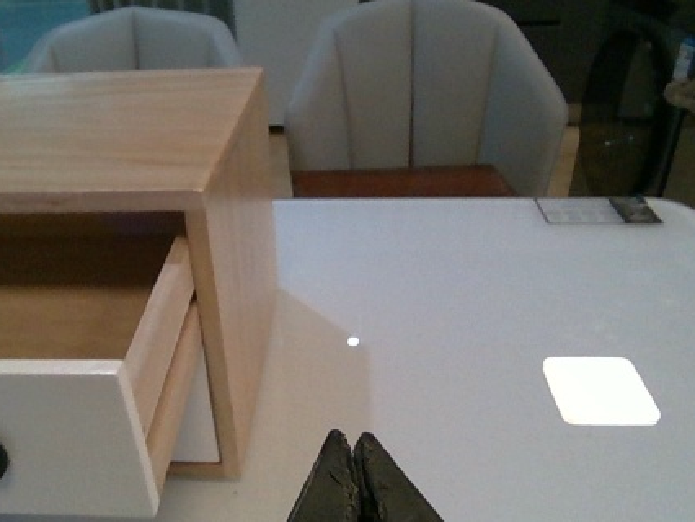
From this vantage point, how far off is point [514, 103]?
A) 0.574 metres B) 1.156 metres
-> B) 1.156 metres
In terms of distance to the camera, which is greater: point [310, 377] or point [335, 131]?
A) point [310, 377] B) point [335, 131]
-> B) point [335, 131]
Which would the camera see as farther away: point [155, 416] or point [305, 69]?
A) point [155, 416] B) point [305, 69]
-> B) point [305, 69]
What's the as-the-crow-flies distance from point [402, 31] to point [305, 69]?
A) 0.184 metres B) 0.102 metres
-> A) 0.184 metres
Find which of point [436, 441] and point [402, 31] lies farther from the camera.
A) point [436, 441] B) point [402, 31]
-> B) point [402, 31]
how far apart point [436, 441] and point [310, 377]
A) 0.121 metres B) 0.073 metres
-> A) 0.121 metres
How much is the distance from point [514, 103] to point [155, 416]?
A) 1.012 metres B) 0.678 metres
-> A) 1.012 metres
